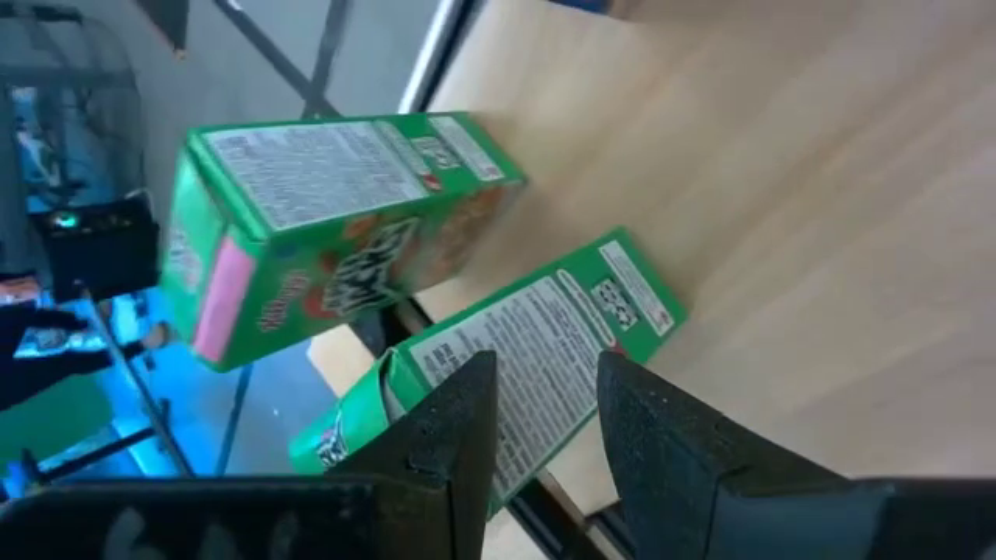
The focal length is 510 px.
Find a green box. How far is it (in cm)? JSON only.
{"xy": [333, 210], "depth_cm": 14.1}
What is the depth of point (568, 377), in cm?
14.2
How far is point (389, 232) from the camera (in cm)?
16.6
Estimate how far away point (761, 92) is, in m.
0.16
